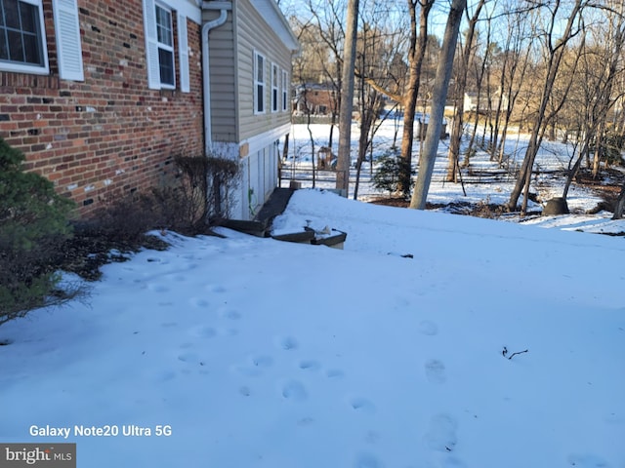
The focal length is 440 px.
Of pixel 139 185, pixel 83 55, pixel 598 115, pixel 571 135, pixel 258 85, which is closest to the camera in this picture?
pixel 83 55

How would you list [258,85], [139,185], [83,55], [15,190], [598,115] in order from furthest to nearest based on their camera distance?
[598,115]
[258,85]
[139,185]
[83,55]
[15,190]

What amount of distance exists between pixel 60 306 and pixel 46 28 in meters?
2.65

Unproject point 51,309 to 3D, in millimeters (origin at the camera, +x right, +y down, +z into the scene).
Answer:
(-1683, 488, 2867)

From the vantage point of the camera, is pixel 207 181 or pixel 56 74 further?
pixel 207 181

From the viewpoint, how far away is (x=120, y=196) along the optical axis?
519 centimetres

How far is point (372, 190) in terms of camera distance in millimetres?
21344

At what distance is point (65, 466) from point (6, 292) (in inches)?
35.9

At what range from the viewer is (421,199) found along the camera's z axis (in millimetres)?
13156

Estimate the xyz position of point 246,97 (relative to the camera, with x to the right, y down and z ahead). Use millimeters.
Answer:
(-1347, -2784, 9094)

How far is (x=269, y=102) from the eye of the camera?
1218cm

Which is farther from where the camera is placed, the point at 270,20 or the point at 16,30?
the point at 270,20

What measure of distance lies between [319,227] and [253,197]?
2643 mm

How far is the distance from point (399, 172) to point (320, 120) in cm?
3419

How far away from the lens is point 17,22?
12.2 feet

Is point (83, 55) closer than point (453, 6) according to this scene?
Yes

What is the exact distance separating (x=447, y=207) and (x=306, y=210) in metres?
8.11

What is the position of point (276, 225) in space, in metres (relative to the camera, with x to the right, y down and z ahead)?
(-0.74, -0.17, 9.23)

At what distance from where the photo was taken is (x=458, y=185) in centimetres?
2228

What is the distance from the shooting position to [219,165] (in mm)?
6652

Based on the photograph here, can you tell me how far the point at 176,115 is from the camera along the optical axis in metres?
7.02

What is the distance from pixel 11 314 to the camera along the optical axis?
7.86 feet

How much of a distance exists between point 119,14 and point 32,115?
212 cm
